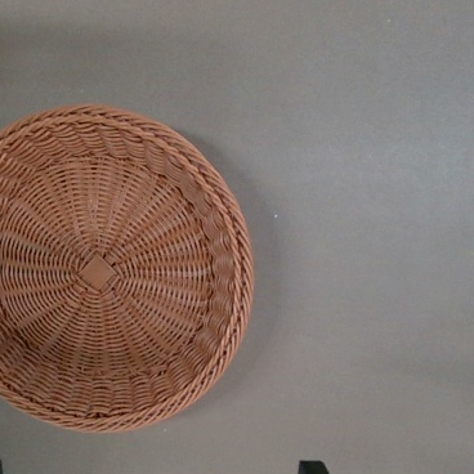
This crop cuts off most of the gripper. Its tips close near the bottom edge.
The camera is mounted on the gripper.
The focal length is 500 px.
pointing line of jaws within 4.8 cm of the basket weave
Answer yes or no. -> No.
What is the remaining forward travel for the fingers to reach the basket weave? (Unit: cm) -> 33.0 cm.
